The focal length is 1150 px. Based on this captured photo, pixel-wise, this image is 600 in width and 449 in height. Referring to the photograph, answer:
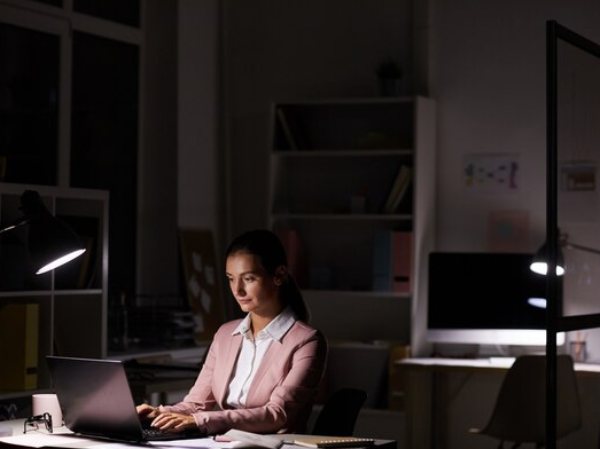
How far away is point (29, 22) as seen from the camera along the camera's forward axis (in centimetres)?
591

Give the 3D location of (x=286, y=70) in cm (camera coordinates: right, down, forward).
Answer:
(-8, -94, 707)

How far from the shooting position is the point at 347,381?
6362mm

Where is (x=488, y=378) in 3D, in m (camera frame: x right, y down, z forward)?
(1.05, 0.86, 6.44)

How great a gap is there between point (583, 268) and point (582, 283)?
0.17 m

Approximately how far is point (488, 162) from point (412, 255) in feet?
2.28

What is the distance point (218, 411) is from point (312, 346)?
1.34ft

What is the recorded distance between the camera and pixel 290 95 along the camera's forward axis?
7.03m

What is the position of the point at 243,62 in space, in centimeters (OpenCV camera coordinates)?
(-35, -101, 719)

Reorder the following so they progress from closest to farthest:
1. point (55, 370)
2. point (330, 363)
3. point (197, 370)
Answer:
point (55, 370) < point (197, 370) < point (330, 363)

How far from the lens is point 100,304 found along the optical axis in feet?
17.5

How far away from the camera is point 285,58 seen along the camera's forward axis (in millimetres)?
7074

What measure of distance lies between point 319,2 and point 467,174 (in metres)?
1.42

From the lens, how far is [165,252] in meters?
6.74

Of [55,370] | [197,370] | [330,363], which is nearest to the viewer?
[55,370]

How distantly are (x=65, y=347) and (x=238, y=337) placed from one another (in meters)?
1.64

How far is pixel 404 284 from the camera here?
20.9 feet

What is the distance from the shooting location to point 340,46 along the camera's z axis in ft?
22.7

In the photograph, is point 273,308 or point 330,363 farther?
point 330,363

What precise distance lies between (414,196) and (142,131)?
1.68 m

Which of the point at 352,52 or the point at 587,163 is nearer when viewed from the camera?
the point at 587,163

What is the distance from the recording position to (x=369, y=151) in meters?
6.47

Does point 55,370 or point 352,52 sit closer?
point 55,370
